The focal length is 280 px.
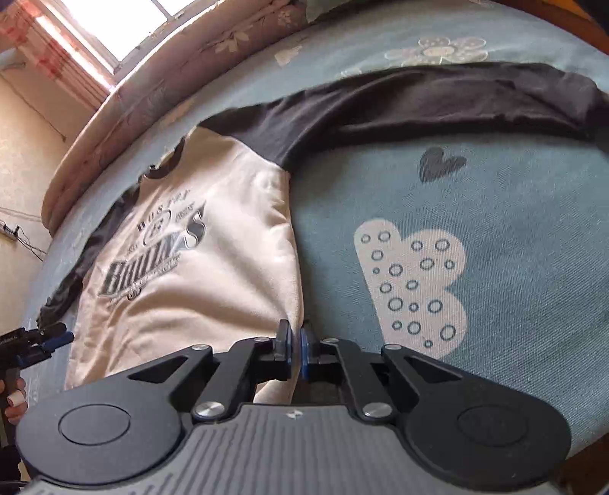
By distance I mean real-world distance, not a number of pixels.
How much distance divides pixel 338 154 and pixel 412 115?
83mm

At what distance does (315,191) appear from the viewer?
24.4cm

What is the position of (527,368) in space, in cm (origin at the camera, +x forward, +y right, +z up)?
(10.4, 12.4, -5.7)

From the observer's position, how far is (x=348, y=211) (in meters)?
0.216

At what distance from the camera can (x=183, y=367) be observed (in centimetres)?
7.2

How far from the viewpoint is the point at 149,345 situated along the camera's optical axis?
25.4cm

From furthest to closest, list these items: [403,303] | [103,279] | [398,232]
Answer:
[103,279], [398,232], [403,303]

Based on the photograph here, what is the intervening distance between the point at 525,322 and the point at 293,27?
2.961 feet

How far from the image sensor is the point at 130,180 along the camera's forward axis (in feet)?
1.956

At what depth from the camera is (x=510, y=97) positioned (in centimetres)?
17.1

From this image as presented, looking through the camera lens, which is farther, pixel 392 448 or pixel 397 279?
pixel 397 279

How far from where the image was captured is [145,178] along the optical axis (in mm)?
468

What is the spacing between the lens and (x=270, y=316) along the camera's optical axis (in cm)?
18.4

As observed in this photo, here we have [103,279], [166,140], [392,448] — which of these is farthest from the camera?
[166,140]

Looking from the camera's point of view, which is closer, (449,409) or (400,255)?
(449,409)

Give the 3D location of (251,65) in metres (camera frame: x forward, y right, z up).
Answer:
(0.614, -0.116, 0.520)

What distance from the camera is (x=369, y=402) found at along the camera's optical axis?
0.059 metres

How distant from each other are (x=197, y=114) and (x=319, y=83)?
0.354 meters

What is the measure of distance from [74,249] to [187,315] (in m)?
0.662

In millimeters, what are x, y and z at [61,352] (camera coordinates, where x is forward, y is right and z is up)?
(397, -465, -181)

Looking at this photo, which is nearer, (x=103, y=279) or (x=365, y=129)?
(x=365, y=129)

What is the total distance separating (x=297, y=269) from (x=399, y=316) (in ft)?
0.247

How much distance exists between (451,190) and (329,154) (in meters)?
0.126
